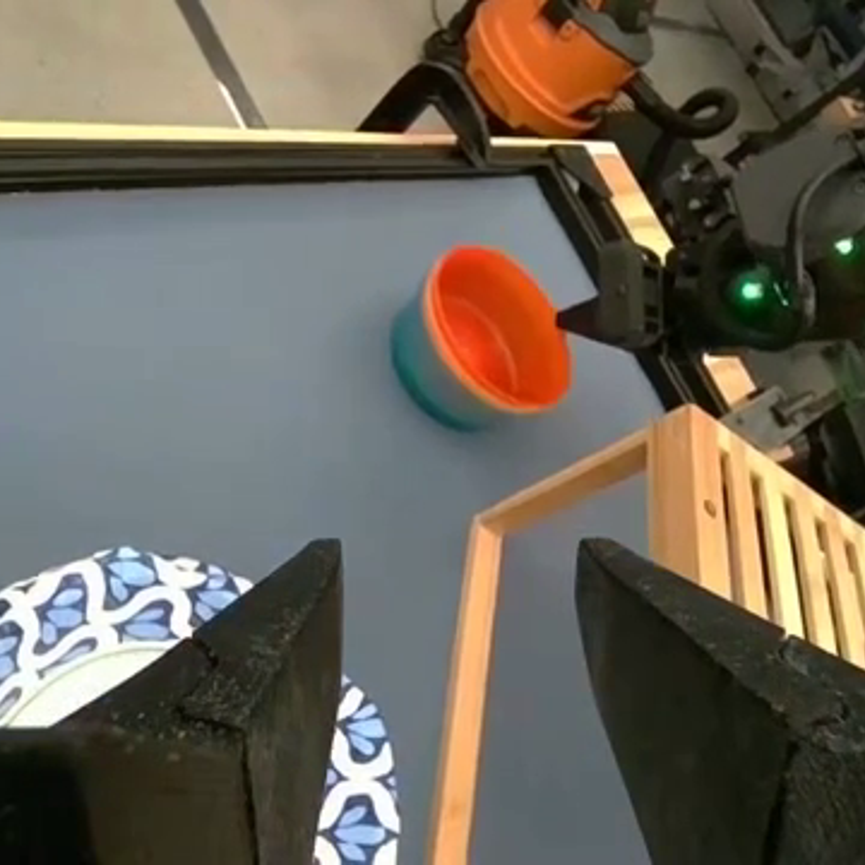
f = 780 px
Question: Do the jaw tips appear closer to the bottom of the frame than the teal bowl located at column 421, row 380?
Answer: yes

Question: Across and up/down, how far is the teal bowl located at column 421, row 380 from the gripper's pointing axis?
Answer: right by 0.8 cm, then down by 8.1 cm

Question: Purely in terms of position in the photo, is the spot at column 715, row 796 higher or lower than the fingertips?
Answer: lower

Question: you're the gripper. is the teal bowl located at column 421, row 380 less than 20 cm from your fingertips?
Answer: no

